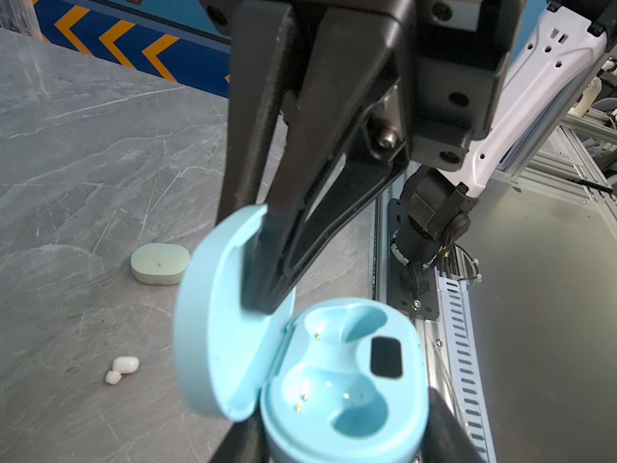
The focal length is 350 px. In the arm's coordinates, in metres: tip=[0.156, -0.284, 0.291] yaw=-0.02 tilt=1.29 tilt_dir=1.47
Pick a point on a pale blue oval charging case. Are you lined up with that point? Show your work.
Pale blue oval charging case: at (345, 418)
Going straight down, the gripper lands at: (347, 407)
Offset right in the image ≈ -0.004 m
Offset up in the image ≈ -0.006 m
Image right, in the arm's axes = (cos(yaw), sin(yaw)) = (cos(-0.02), sin(-0.02)) = (1.000, -0.020)
Image up, in the arm's axes = (-sin(yaw), cos(yaw)) = (0.020, 1.000)
Move = offset right · image right + offset up · image up = -0.004 · (1.000, -0.020) + (-0.006) · (0.020, 1.000) = (-0.004, -0.006) m
Target = tip + move = (0.156, -0.284) + (-0.004, -0.006) = (0.152, -0.290) m
Distance to move = √((-0.004)² + (-0.006)²) = 0.007 m
Lined up (within 0.02 m)? 0.007 < 0.02, so yes
